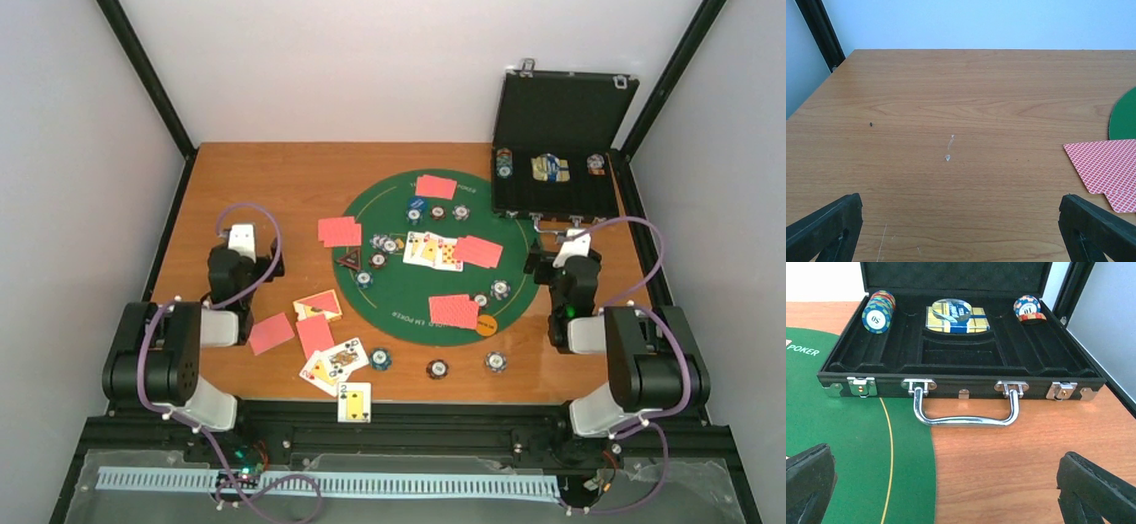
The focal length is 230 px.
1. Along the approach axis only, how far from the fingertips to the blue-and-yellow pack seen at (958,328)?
About 25.8 centimetres.
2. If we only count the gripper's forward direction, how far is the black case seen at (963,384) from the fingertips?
About 14.4 centimetres.
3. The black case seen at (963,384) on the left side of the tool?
Nope.
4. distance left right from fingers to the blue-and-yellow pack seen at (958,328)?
Right 1.3 centimetres.
